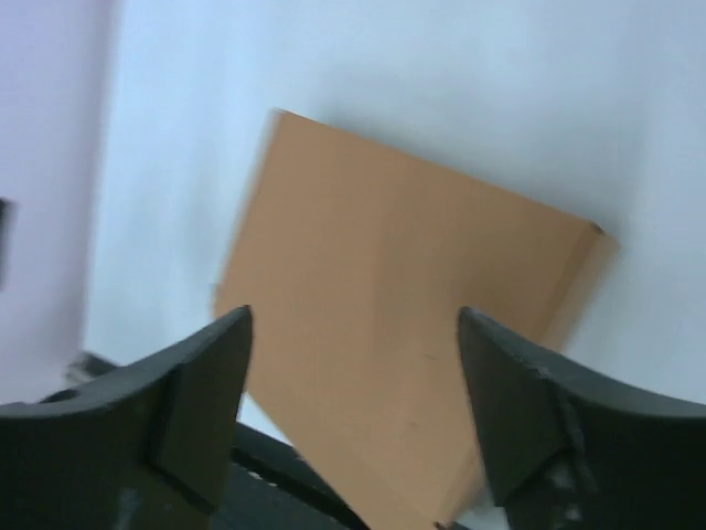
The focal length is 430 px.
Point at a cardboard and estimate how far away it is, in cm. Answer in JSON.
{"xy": [364, 247], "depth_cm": 27.2}
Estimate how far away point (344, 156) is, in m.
0.28
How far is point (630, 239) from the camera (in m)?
0.23
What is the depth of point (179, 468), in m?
0.09
